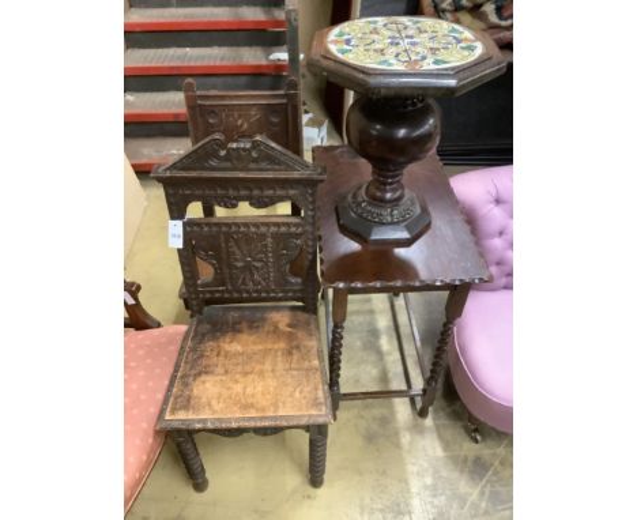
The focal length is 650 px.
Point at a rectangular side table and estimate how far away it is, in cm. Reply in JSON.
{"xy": [395, 266], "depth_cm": 167.4}
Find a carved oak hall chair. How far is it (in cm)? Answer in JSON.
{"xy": [248, 270], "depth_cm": 178.6}
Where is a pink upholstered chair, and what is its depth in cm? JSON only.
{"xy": [487, 302], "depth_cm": 206.7}
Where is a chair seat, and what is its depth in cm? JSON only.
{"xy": [144, 399], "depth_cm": 175.6}
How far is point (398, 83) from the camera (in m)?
1.416
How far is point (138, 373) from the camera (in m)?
1.809
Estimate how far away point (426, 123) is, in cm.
156.4
